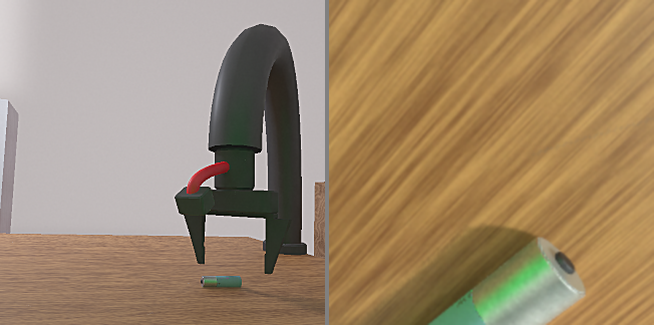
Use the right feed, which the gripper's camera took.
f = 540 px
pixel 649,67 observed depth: 3.9 inches
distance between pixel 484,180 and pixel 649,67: 1.4 inches
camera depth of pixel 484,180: 4.1 inches
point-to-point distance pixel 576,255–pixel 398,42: 2.2 inches
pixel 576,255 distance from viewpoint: 4.4 inches
